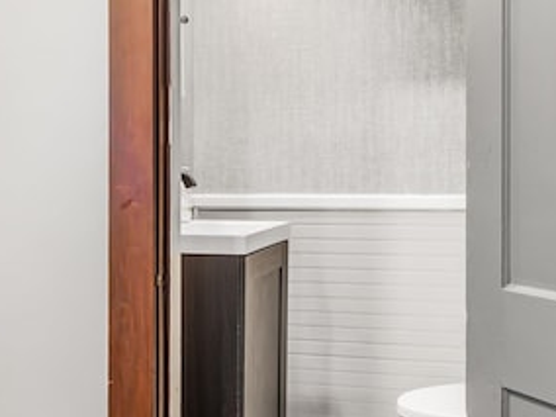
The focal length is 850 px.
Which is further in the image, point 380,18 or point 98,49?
point 380,18

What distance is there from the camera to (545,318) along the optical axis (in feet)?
4.25

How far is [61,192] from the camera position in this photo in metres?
1.89

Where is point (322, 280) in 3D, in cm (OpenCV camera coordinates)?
(15, 25, 298)

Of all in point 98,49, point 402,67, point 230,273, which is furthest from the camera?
point 402,67

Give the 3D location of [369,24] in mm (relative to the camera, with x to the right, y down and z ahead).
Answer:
(310, -627, 2885)

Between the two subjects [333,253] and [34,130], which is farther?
[333,253]

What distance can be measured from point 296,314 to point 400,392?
0.44m

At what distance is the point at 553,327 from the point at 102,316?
39.1 inches

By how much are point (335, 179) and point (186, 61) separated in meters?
0.69

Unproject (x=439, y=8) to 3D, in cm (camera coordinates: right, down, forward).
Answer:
(54, -66, 281)

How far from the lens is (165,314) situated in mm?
1841

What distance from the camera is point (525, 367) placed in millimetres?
1336

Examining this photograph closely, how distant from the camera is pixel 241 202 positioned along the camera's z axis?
303cm

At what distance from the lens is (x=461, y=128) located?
2.82 m

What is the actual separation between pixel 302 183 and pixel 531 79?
171 cm

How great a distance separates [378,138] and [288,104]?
0.34 meters

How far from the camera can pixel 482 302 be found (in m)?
1.41

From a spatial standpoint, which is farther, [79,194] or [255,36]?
[255,36]

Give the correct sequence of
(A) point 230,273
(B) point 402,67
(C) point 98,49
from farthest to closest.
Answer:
(B) point 402,67 > (A) point 230,273 > (C) point 98,49

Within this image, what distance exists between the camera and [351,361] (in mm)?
2969

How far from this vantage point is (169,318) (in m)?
1.86

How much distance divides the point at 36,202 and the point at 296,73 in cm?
130
